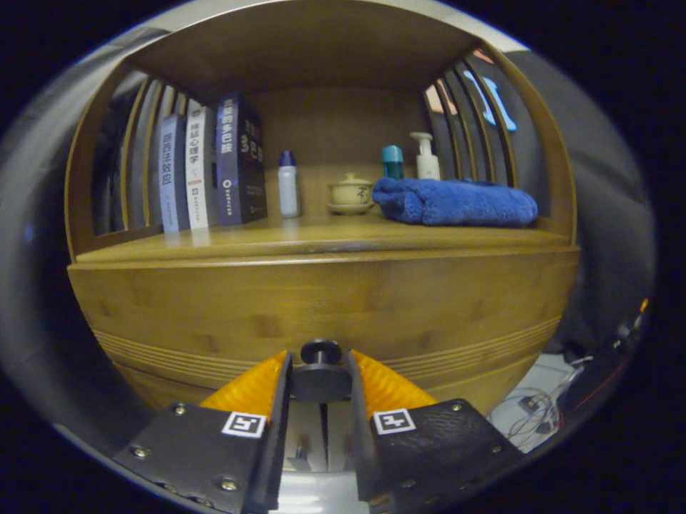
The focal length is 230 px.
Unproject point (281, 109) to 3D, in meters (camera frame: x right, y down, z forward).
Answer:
(-0.127, -0.388, 0.418)

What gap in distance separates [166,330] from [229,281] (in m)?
0.083

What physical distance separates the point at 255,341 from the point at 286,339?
2.2 cm

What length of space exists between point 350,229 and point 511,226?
0.609 feet

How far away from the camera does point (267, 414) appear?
0.222 feet

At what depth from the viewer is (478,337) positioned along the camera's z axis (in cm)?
15.3

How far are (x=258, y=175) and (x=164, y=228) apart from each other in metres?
0.205

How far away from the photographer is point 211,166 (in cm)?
30.2

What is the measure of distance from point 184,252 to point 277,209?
1.141 ft

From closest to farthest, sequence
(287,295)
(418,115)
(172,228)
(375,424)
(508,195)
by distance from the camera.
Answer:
(375,424)
(287,295)
(508,195)
(172,228)
(418,115)

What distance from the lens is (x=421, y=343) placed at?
0.491ft

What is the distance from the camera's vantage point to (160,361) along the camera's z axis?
0.139 metres

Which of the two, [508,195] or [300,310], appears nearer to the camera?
[300,310]

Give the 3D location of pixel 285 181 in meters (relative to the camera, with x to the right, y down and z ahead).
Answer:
(-0.095, -0.146, 0.368)

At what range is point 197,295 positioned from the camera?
0.427 ft

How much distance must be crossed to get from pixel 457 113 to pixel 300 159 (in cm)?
34.6

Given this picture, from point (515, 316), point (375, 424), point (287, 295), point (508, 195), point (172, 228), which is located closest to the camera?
point (375, 424)

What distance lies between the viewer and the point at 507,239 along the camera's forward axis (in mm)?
157

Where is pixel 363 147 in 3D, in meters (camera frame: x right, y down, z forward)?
(0.049, -0.273, 0.458)

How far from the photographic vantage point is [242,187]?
1.039 ft

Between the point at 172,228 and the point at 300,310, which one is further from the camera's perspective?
the point at 172,228

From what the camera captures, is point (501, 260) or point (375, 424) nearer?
point (375, 424)

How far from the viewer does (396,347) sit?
0.487 ft
